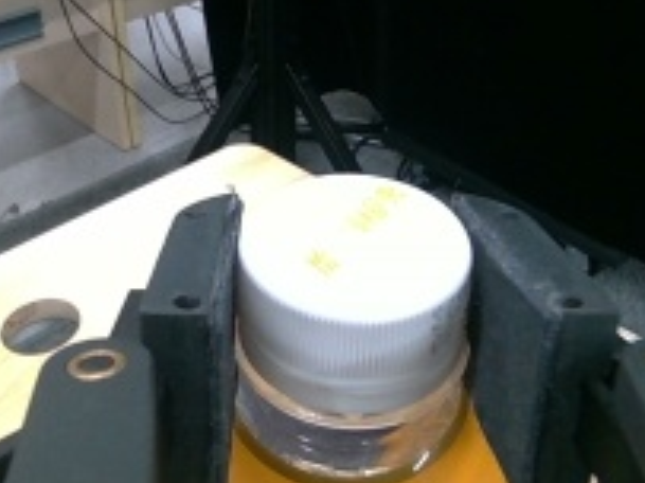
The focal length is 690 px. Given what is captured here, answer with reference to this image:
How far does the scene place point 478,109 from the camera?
4.692ft

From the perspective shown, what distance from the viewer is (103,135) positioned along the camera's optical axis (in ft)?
5.80

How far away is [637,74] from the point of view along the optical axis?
1.19m

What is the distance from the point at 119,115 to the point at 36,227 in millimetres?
372

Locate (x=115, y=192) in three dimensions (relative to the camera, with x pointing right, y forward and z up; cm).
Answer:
(-48.4, 157.6, 11.6)

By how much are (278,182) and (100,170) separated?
47.22 inches

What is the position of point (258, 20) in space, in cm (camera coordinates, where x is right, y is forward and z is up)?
(-13.3, 140.1, 45.8)

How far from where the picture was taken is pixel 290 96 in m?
1.52

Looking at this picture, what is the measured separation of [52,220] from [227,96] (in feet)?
1.55

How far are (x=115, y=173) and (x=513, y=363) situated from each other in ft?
5.41

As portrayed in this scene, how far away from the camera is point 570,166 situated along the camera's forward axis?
1.36 meters

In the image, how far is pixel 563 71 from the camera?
49.98 inches

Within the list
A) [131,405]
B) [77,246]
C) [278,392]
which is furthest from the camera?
[77,246]

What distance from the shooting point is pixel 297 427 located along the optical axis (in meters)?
0.08

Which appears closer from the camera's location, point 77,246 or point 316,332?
point 316,332

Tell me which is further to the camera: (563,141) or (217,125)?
(217,125)

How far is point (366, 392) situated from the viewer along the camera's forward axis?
76 millimetres

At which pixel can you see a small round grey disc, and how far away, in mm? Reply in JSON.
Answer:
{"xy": [39, 322], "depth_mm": 431}
